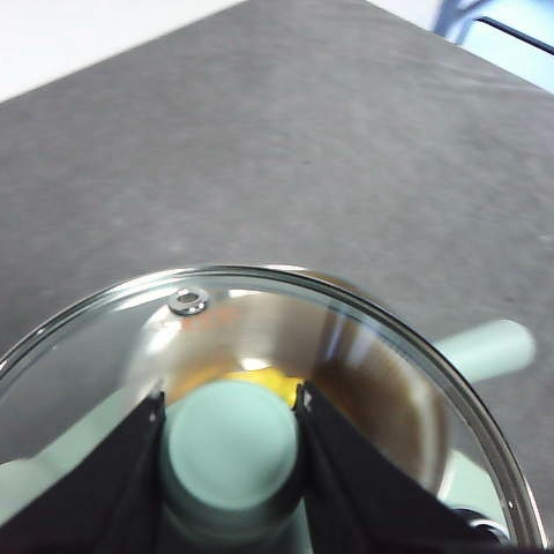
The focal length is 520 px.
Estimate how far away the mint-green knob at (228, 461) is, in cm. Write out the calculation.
Physical size: about 2.6 cm
Edge pixels: (161, 465), (297, 458)
Size in pixels = sqrt((297 - 161)^2 + (465 - 458)^2) = 136 px
Depth = focal length * physical size / size in pixels = 520 * 2.6 / 136 = 9.9 cm
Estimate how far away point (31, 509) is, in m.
0.075
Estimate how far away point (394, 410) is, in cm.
15.7
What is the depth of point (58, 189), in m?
0.504
